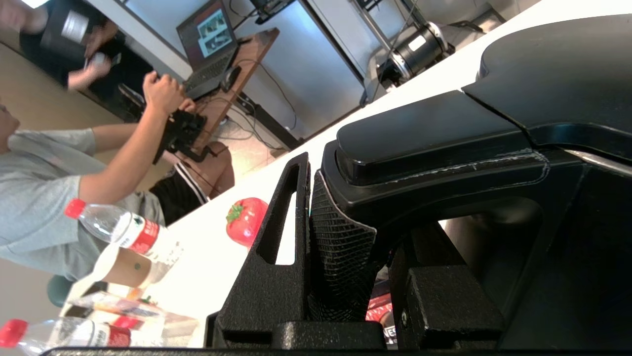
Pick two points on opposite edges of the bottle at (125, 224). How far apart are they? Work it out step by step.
Actual size: about 6.2 cm
Endpoints: (117, 245), (131, 212)
Size in the image = sqrt((131 - 117)^2 + (245 - 212)^2) = 36 px
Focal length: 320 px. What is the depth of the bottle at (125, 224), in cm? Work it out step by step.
Depth = focal length * actual size / size in the image = 320 * 6.2 / 36 = 55.1 cm
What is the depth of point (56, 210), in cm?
82.9
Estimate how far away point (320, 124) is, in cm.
209.1
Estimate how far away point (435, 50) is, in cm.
114.7
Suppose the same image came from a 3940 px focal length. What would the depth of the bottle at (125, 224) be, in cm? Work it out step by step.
Depth = focal length * actual size / size in the image = 3940 * 6.2 / 36 = 678.6 cm
